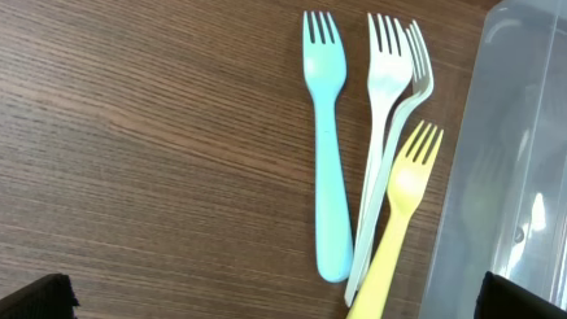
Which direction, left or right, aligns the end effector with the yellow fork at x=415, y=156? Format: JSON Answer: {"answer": "right"}
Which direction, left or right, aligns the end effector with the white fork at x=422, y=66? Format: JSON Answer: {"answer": "right"}
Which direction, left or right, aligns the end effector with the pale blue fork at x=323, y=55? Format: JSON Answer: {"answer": "right"}
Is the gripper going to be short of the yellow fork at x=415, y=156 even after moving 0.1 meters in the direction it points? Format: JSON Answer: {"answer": true}
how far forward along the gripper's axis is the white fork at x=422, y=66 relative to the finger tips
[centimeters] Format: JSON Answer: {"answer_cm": 18}
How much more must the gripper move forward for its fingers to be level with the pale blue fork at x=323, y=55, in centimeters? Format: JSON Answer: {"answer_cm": 17}
